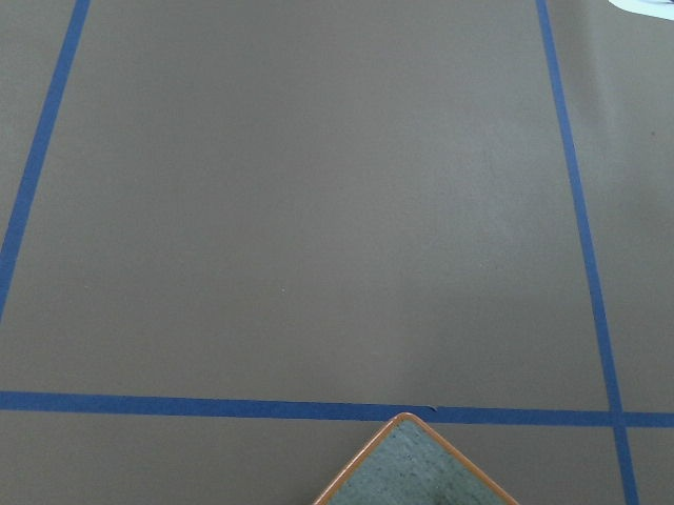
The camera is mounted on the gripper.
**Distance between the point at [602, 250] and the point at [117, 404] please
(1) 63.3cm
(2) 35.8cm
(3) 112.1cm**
2

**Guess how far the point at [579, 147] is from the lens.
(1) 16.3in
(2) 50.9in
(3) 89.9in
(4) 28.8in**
1

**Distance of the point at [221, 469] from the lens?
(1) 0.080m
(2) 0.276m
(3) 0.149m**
2

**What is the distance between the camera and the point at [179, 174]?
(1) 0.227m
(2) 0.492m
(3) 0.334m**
3

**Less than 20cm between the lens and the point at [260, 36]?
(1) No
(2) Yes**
1

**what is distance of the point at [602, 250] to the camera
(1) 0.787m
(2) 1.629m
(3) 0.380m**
3

